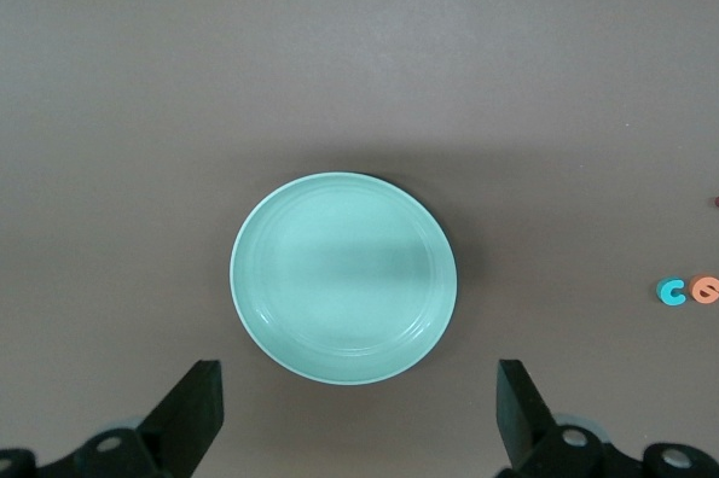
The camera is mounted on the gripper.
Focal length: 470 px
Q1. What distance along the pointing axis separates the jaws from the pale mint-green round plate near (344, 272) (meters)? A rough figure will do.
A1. About 0.26 meters.

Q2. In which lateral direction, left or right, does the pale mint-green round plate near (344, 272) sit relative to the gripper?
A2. Left.

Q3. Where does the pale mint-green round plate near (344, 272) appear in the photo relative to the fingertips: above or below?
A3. Above.

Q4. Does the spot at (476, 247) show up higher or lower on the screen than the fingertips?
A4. Higher.

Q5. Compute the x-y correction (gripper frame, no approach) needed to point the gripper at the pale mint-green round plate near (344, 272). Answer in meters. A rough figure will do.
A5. Left by 0.03 meters, then down by 0.03 meters.

